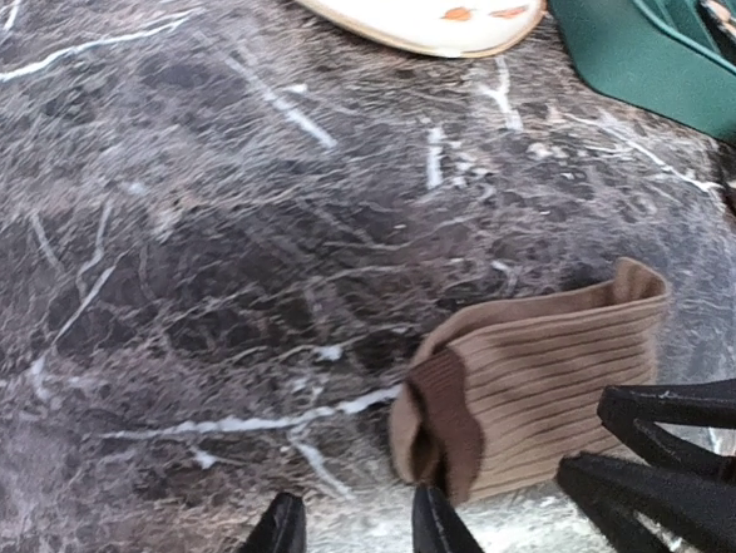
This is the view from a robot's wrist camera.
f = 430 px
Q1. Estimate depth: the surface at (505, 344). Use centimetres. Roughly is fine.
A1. 17 centimetres from the camera.

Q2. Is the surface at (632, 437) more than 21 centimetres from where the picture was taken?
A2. no

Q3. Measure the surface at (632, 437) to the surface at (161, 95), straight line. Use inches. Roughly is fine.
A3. About 11 inches.

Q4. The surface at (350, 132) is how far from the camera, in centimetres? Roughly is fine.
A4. The depth is 21 centimetres.

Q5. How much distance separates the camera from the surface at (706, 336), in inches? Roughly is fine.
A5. About 9 inches.

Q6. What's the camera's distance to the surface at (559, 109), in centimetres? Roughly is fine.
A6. The depth is 25 centimetres.

